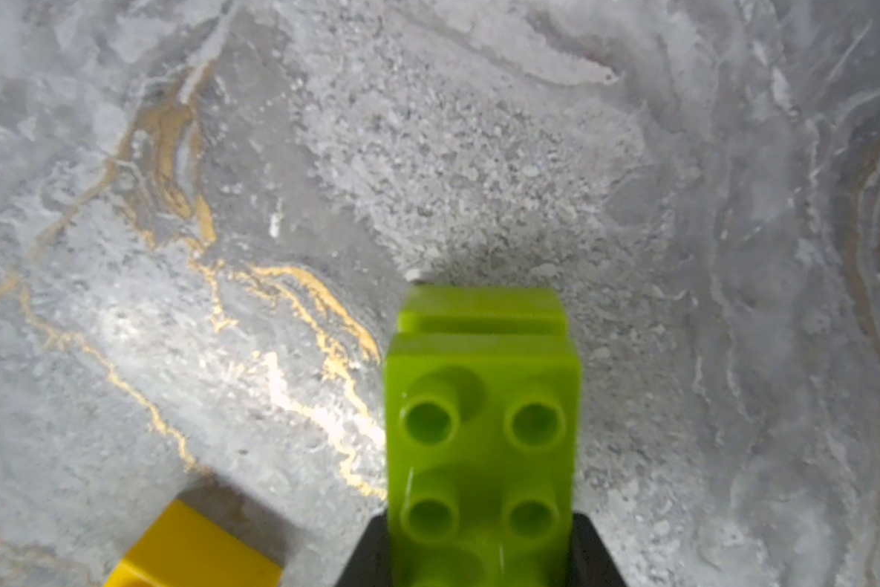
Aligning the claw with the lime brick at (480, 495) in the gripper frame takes 0.1 centimeters to the left and 1.9 centimeters up.
